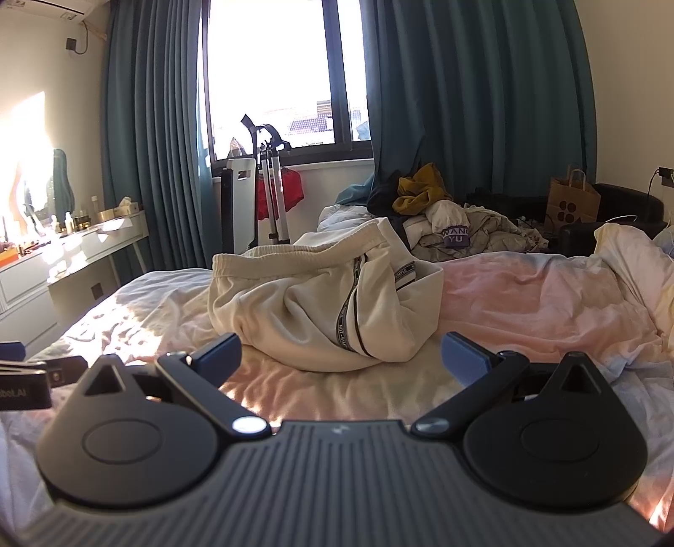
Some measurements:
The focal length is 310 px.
Query: How much distance lies between the surface at column 193, row 322 and the surface at column 304, row 200, point to point?
A) 1.20 m
B) 1.82 m
Result: A) 1.20 m
Query: I need to know if the surface at column 194, row 135 is closer than 3 m to the camera.
A) Yes
B) No
Result: A) Yes
Query: Farther one, the surface at column 257, row 392 or the surface at column 565, row 42?
A) the surface at column 565, row 42
B) the surface at column 257, row 392
Result: A) the surface at column 565, row 42
Query: In this picture, how far from the camera is the surface at column 455, row 77?
A) 1.32 m
B) 0.80 m
Result: A) 1.32 m
